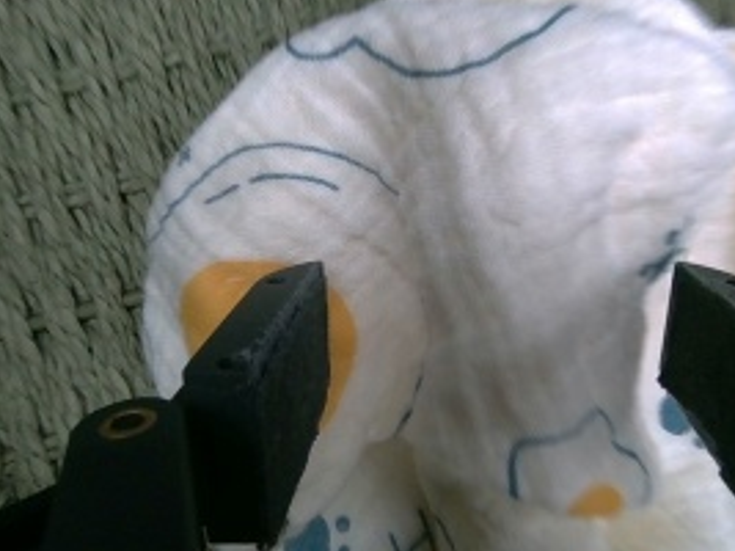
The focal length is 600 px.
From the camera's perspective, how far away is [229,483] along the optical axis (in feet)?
0.23

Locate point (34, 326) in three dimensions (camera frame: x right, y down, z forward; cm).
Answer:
(-7.3, 1.1, 14.3)

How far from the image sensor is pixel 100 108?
14.0cm

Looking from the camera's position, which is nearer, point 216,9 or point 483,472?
point 483,472

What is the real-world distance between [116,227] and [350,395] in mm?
73

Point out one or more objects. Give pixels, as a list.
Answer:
- cloth (524, 254)

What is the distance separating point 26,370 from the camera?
0.14 meters

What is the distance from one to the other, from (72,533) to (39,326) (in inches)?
3.95

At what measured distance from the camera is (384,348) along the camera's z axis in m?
0.10

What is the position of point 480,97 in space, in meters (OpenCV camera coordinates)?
(0.020, -0.031, 0.101)

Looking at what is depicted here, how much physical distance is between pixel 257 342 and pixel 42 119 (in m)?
0.10

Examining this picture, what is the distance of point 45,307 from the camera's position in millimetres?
141

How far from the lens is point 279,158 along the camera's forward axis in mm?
98

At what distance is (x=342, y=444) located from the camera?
107 millimetres

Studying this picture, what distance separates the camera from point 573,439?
0.329 ft

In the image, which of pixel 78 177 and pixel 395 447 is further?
pixel 78 177

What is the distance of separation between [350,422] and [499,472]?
30mm

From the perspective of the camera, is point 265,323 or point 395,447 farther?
point 395,447
